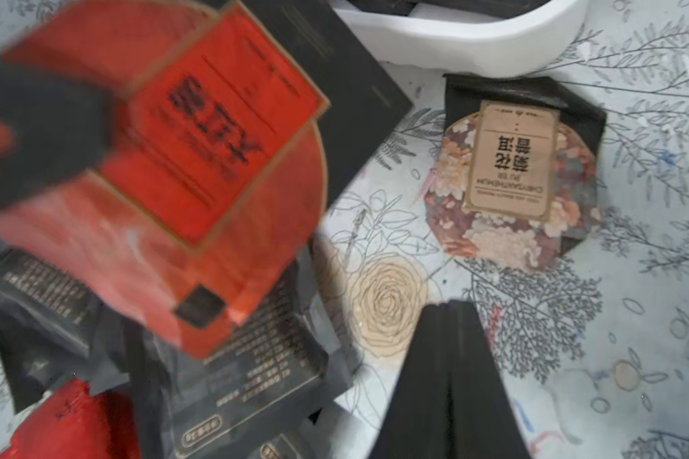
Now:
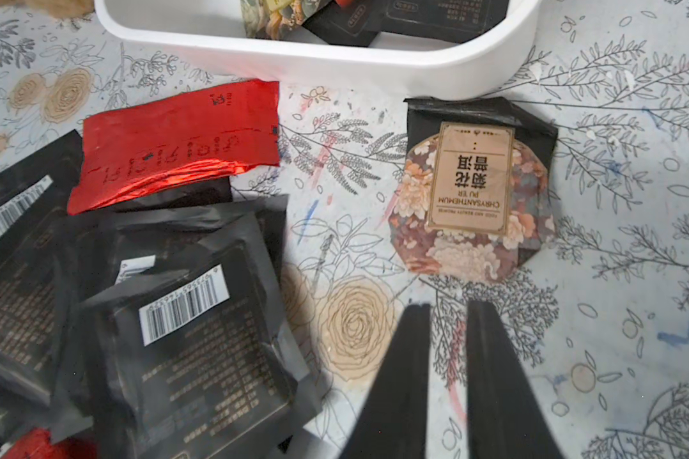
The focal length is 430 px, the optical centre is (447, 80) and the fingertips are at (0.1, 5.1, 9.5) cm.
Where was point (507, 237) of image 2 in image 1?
[549, 224]
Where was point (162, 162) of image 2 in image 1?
[196, 128]
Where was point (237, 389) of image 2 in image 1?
[268, 358]
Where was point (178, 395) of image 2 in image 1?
[211, 359]
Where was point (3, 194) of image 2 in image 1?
[43, 151]
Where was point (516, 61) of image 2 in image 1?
[564, 39]
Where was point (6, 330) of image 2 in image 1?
[48, 283]
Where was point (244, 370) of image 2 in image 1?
[276, 339]
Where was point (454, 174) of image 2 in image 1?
[494, 155]
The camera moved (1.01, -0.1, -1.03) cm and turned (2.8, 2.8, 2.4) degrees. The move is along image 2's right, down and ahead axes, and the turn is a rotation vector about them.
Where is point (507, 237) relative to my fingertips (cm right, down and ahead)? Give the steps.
In image 1: (549, 224)
Lens distortion: small
With the camera's turn undone = (549, 224) rotated by (-2.8, -2.8, -2.4) degrees = (535, 242)
Shift in x = 535 - 507 = 28 px
Pixels from centre = 535 - 447 = 88 px
Depth = (focal length × move right - pixels from centre × move ahead) / shift = (430 × 1.01 - 88 × (-1.03)) / 28 = (434.3 - (-90.64)) / 28 = 524.94 / 28 = 18.7 cm
Right of the camera ≈ 2.6 cm
Down from the camera ≈ 6.4 cm
From the fingertips = (right, down, depth) - fingertips = (2.6, 6.4, 18.7) - (0.1, 5.1, 9.5) = (2.5, 1.3, 9.2) cm
Between the fingers? no
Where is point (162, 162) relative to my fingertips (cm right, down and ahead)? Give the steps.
In image 1: (196, 128)
Lens distortion: small
With the camera's turn undone = (196, 128) rotated by (-2.8, -2.8, -2.4) degrees = (168, 163)
Shift in x = 168 - 162 = 6 px, too small to triangulate
Depth by eye ≈ 21.8 cm
Right of the camera ≈ -14.5 cm
Down from the camera ≈ 3.9 cm
From the fingertips = (right, down, depth) - fingertips = (-14.5, 3.9, 21.8) - (0.1, 5.1, 9.5) = (-14.6, -1.2, 12.3) cm
Between the fingers? no
